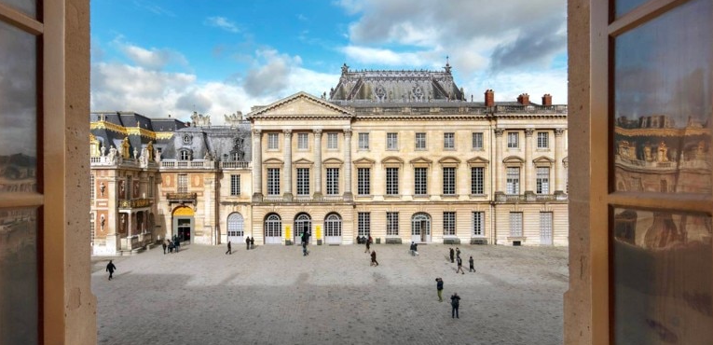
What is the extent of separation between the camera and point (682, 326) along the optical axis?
2.00 meters

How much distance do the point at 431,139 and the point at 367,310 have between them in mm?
20732

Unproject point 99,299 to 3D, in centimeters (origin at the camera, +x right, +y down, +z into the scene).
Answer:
(-1181, 582, 1685)

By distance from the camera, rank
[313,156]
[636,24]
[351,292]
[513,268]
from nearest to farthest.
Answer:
[636,24] < [351,292] < [513,268] < [313,156]

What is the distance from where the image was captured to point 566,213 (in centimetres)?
3579

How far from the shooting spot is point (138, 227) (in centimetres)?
2945

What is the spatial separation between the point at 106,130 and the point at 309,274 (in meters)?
21.4

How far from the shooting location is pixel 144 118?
3894cm

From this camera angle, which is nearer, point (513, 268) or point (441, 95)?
point (513, 268)

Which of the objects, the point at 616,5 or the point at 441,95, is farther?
the point at 441,95

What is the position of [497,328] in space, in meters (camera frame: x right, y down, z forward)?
(4.92, 5.52, 14.38)

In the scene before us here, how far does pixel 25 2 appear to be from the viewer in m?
1.88

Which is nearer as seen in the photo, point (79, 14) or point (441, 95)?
point (79, 14)

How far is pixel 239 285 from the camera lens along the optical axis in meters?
19.3

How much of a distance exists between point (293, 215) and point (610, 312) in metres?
31.1

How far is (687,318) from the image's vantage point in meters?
1.98

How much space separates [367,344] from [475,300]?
7.13m

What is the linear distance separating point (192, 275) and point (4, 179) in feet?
72.0

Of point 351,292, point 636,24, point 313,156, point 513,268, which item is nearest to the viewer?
point 636,24

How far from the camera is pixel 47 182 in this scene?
6.48 ft

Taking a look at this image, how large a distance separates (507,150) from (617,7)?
111ft

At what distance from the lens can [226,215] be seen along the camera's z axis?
108ft

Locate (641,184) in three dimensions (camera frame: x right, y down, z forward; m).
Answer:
(1.49, 0.06, 2.16)
